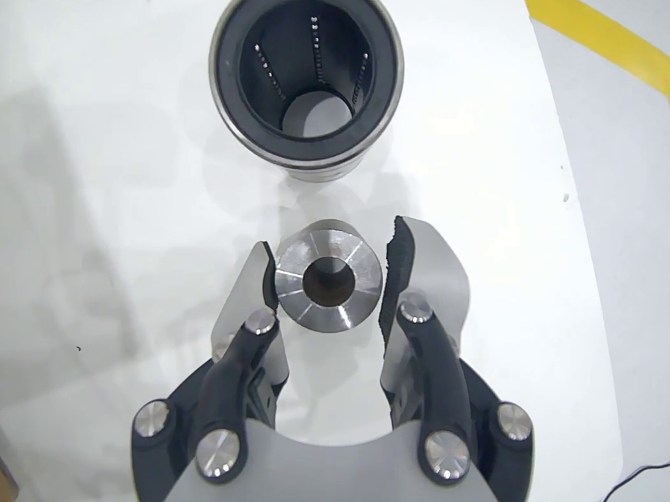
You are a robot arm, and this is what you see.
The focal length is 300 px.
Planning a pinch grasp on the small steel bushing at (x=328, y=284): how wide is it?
3.6 cm
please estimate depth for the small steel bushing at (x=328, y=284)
10.4 cm
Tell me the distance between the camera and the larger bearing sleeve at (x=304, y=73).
12.1 cm
